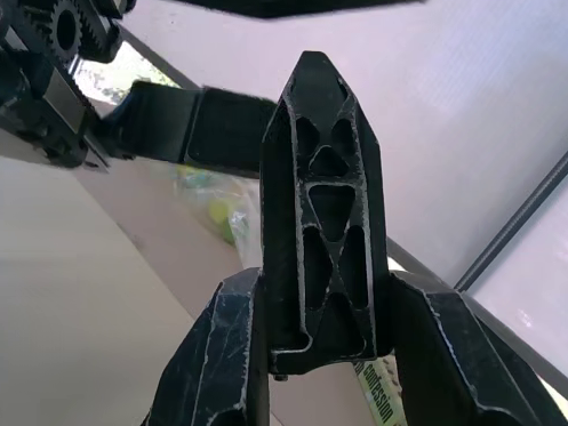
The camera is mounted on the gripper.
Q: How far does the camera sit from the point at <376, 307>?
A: ~8.8 cm.
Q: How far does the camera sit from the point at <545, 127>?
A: ~84.0 cm.
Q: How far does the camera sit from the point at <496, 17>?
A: ~86.6 cm.
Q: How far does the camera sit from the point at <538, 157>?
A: ~84.3 cm.
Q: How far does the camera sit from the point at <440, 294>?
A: ~7.5 cm.
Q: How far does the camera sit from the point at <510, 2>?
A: ~85.7 cm.
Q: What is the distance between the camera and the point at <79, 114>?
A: ~12.1 cm.
